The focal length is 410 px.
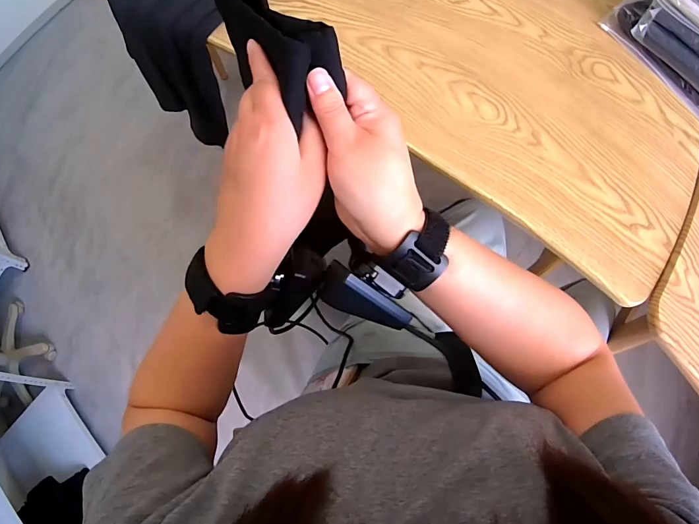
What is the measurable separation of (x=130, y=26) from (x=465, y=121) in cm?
60.3

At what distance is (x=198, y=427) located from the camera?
30.4cm

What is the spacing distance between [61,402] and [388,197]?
1183 mm

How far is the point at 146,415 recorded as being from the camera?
0.284m

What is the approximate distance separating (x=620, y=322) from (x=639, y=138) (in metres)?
0.369

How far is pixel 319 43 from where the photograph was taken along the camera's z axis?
22.5 cm

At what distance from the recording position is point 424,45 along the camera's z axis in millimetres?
459

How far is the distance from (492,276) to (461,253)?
29mm

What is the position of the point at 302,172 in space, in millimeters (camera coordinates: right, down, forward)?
(-29, -56, 249)

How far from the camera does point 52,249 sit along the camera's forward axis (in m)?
1.194

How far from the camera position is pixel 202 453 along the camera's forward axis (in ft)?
0.912

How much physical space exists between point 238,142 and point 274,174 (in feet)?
0.105

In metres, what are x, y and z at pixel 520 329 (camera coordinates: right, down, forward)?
(0.124, 0.050, 0.273)

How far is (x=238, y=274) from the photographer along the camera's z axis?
0.834 ft

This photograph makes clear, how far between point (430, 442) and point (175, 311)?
0.683 feet

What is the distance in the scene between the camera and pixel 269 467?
0.736 feet

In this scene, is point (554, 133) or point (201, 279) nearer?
point (201, 279)

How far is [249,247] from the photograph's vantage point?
251 millimetres

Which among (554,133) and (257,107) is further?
(554,133)

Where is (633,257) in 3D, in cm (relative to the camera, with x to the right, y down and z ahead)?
(32.3, 0.3, 37.7)
